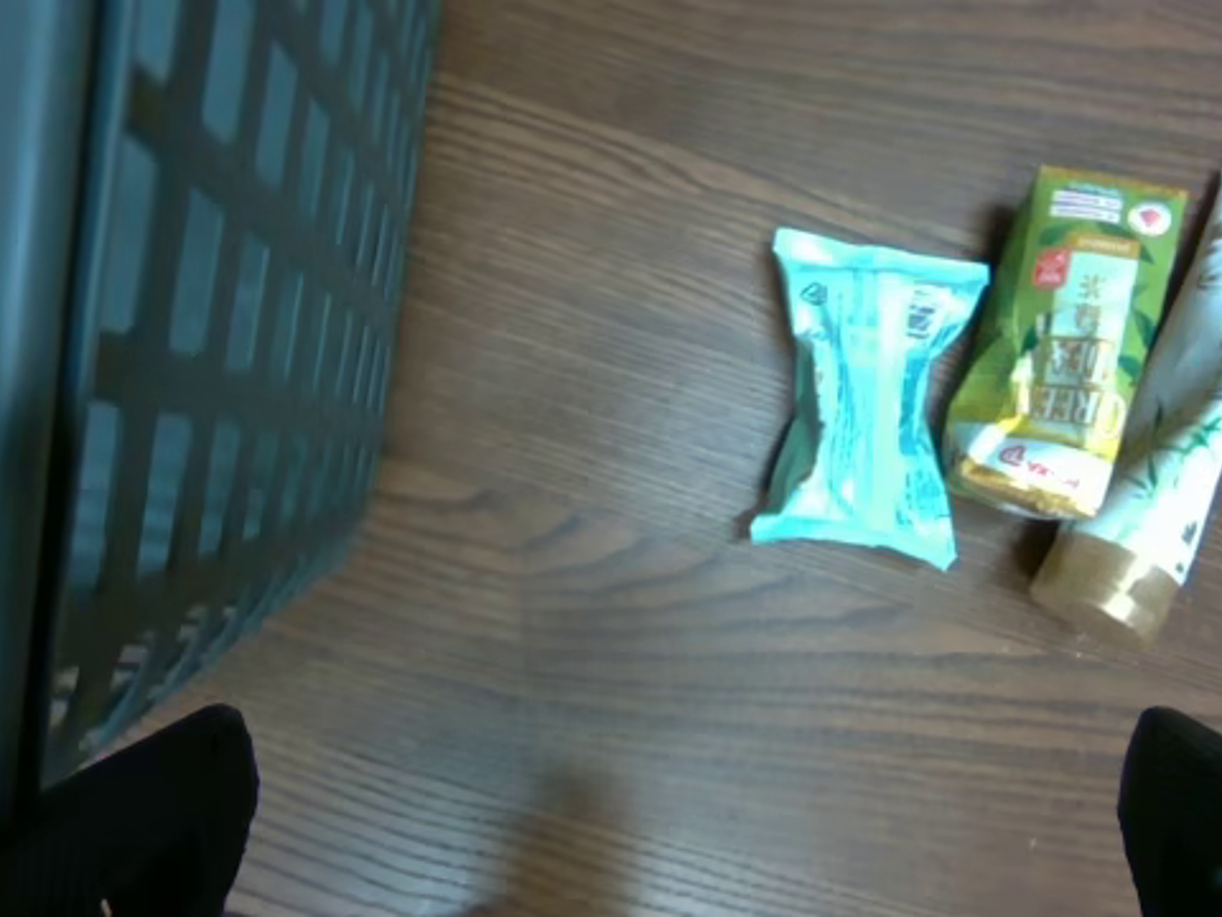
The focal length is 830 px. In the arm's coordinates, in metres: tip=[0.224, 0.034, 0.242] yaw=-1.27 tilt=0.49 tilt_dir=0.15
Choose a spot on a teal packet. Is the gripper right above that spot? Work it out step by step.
Teal packet: at (874, 396)
Spot straight below the gripper: (621, 559)
Gap right in the picture: about 0.098 m
Gap up in the picture: about 0.068 m
Picture right, in the arm's axes = (cos(yaw), sin(yaw)) = (cos(-1.27), sin(-1.27)) = (0.296, -0.955)
Picture up, in the arm's axes = (-sin(yaw), cos(yaw)) = (0.955, 0.296)
Move = gap right * picture right + gap up * picture up = 0.098 * (0.296, -0.955) + 0.068 * (0.955, 0.296) = (0.094, -0.073) m
Goal = tip + move = (0.224, 0.034) + (0.094, -0.073) = (0.318, -0.039) m
Length of the move = sqrt(0.094^2 + (-0.073)^2) = 0.119 m
Lined up (within 0.02 m)? 0.119 >= 0.02, so no
